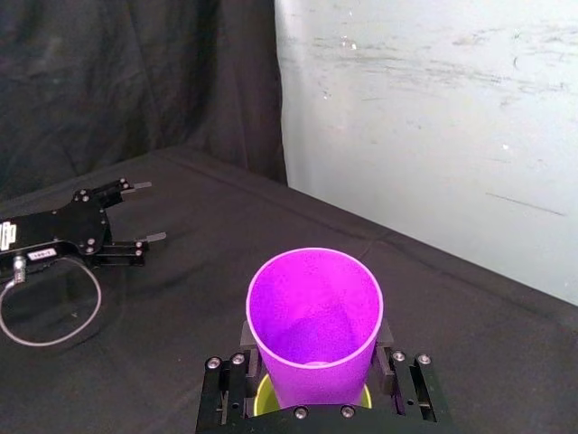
> Say the depth of the point at (184, 195). In centimeters, please. No need to be exact.
~61 centimeters
> Say the depth of the point at (450, 322). In centimeters, please. No need to be exact.
~34 centimeters
> Say the depth of the point at (216, 420). In centimeters, please. No need to be exact.
~13 centimeters
> Say the depth of the point at (219, 276). In centimeters, please. No need to be exact.
~43 centimeters
> Say the depth of the point at (557, 178). In centimeters, please. No need to be exact.
~54 centimeters
> Say the depth of the point at (535, 147). In centimeters, please. No need to be exact.
~54 centimeters
> Estimate depth: the point at (143, 221). In centimeters, please. No need to be exact.
~55 centimeters
> The point at (535, 147) and the point at (184, 195): distance (centimeters)? No need to be exact.
~57 centimeters
